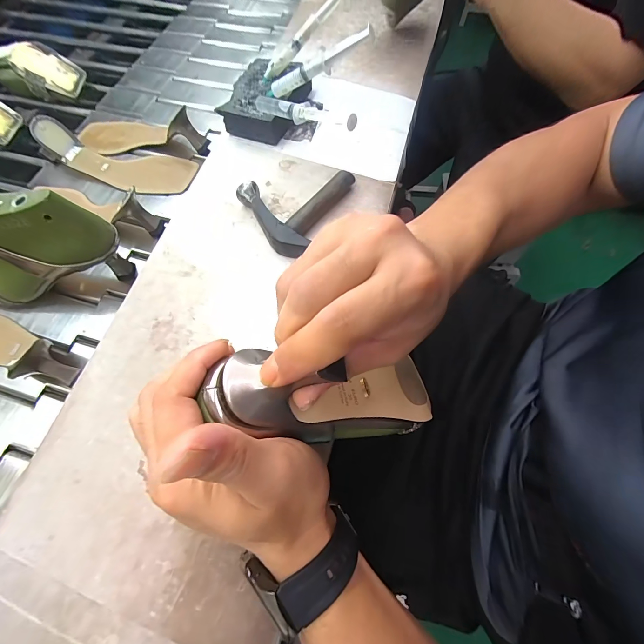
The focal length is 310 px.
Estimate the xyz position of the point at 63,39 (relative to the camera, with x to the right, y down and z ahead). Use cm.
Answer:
(-54.1, -59.2, 65.2)

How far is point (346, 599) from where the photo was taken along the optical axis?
16.7 cm

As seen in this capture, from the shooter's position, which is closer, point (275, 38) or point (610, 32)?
point (610, 32)

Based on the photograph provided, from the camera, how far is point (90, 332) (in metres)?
0.38

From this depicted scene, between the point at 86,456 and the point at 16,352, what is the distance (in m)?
0.19

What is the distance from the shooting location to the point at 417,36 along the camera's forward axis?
527 mm

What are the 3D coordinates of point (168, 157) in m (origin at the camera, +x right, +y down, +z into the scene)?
(-0.243, -0.260, 0.492)

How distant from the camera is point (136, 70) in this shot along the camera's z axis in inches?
23.46

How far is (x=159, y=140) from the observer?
0.49 meters

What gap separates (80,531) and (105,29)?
929mm

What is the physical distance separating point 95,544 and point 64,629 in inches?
2.03

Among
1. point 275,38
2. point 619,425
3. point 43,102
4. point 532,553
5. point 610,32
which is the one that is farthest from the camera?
point 275,38

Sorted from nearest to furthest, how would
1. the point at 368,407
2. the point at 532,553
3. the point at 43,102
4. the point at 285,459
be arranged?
the point at 285,459 → the point at 368,407 → the point at 532,553 → the point at 43,102

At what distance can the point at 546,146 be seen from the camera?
0.26 meters

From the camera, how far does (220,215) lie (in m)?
0.38

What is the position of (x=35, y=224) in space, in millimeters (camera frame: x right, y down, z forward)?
(-280, -96, 303)

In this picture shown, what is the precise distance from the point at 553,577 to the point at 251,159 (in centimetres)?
55.8

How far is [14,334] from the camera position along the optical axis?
1.208 ft

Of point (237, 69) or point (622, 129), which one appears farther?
point (237, 69)

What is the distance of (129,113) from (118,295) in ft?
1.21

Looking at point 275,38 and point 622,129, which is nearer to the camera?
point 622,129

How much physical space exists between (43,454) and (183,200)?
0.35 m

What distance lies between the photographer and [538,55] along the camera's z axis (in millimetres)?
421
